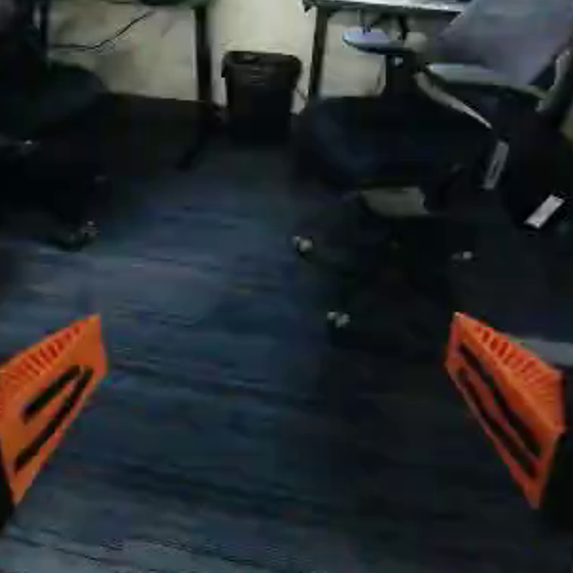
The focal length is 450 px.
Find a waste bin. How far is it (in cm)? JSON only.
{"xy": [261, 93], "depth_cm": 217.3}
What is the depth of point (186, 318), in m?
1.350
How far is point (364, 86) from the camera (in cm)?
230.5
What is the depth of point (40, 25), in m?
1.656
